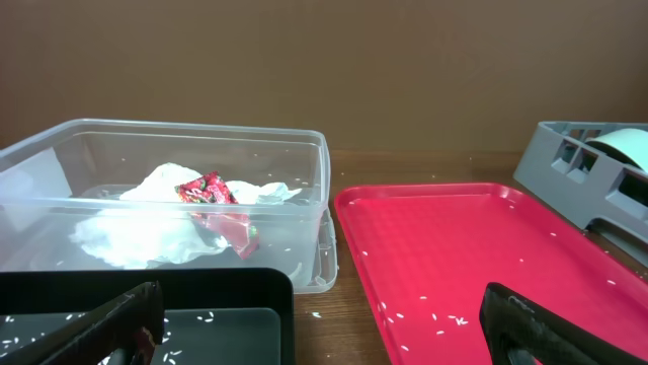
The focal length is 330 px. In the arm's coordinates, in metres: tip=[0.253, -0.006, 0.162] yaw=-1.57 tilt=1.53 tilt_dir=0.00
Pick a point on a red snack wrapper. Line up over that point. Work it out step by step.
Red snack wrapper: at (204, 191)
Spot straight below the gripper: below the image
Offset right in the image ≈ -0.136 m
Offset up in the image ≈ 0.274 m
Image right, in the arm's axes = (cos(yaw), sin(yaw)) = (cos(-1.57), sin(-1.57)) = (0.001, -1.000)
Image up, in the arm's axes = (-sin(yaw), cos(yaw)) = (1.000, 0.001)
Move = offset right * image right + offset up * image up = -0.136 * (0.001, -1.000) + 0.274 * (1.000, 0.001) = (0.274, 0.136) m
New position = tip + move = (0.253, -0.006) + (0.274, 0.136) = (0.527, 0.130) m
Length of the move = sqrt(0.274^2 + 0.136^2) = 0.306 m
Lined up to begin with (within 0.02 m)? 0.306 >= 0.02, so no
